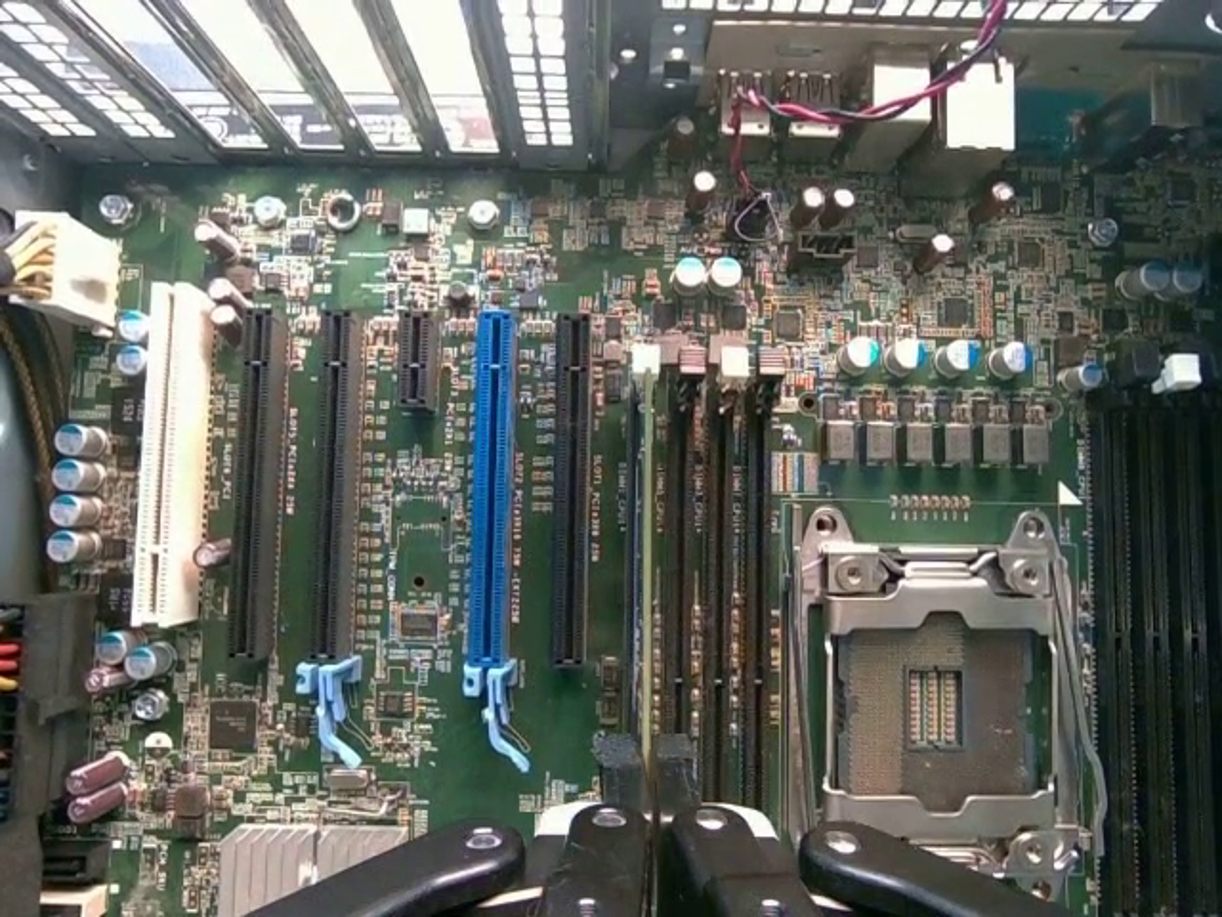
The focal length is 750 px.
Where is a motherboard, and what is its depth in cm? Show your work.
Pixel: (485, 476)
Opposite edges: (63, 532), (1090, 530)
Span in pixels = √((1090 - 63)² + (532 - 530)²) = 1027 px
Real span ≈ 27.2 cm
Depth = focal length × real span / span in pixels = 750 × 27.2 / 1027 = 19.9 cm
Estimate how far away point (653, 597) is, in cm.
19.6
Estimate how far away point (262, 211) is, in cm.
20.5
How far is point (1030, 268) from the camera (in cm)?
20.8
